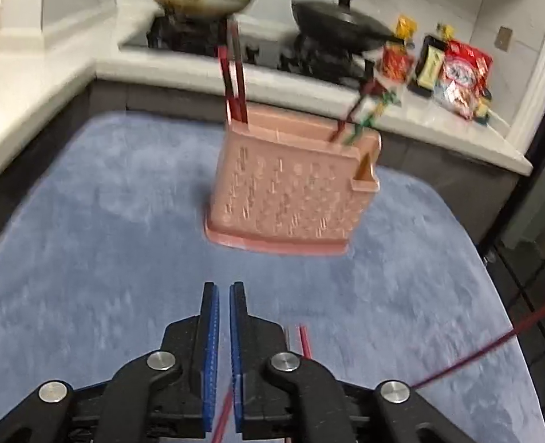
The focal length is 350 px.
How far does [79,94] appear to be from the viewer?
2.027ft

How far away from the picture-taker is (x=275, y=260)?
41.0cm

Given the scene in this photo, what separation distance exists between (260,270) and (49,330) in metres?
0.230

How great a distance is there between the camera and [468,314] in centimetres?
43.0

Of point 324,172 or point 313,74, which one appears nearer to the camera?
point 324,172

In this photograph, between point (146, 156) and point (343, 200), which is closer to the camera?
point (343, 200)

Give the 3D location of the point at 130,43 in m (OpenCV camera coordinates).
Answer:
(-0.341, -0.442, 0.741)

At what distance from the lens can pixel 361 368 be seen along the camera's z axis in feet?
1.074

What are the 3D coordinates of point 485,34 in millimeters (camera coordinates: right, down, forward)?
(923, -745, 1122)

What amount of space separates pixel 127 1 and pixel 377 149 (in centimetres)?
113.3

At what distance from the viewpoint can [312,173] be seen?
0.357 m

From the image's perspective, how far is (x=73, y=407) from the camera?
0.200 ft

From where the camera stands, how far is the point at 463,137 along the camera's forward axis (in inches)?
34.53

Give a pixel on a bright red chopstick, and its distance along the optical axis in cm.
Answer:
(304, 339), 33.6 cm

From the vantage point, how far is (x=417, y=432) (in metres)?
0.058

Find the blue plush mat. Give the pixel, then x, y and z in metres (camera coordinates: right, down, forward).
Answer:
(86,263), at (-0.189, 0.045, 0.323)

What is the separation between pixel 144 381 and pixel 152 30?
0.965m

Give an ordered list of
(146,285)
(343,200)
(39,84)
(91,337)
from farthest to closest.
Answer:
(39,84)
(343,200)
(146,285)
(91,337)

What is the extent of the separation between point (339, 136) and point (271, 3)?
3.202ft
